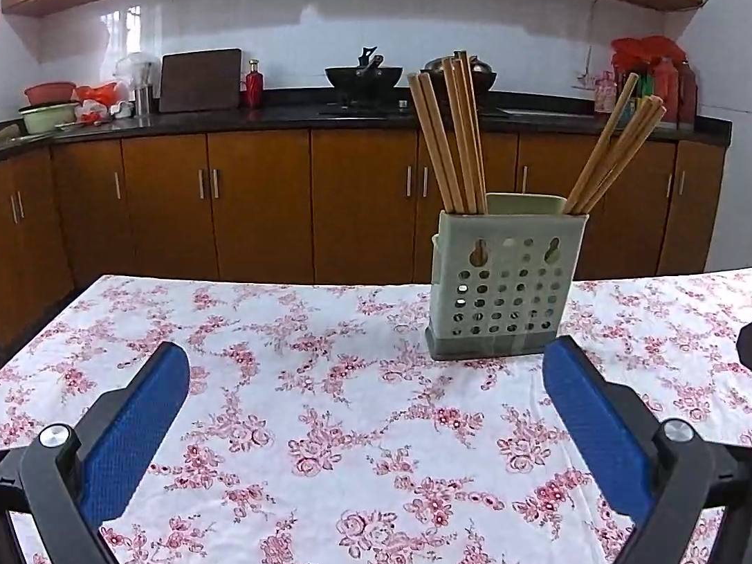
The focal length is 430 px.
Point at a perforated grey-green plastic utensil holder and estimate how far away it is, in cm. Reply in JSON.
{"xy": [504, 266], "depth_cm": 34.8}
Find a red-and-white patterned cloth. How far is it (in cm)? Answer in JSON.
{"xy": [342, 493], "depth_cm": 23.2}
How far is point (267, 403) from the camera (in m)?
0.315
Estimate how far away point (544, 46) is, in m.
1.906
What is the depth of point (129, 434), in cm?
7.8
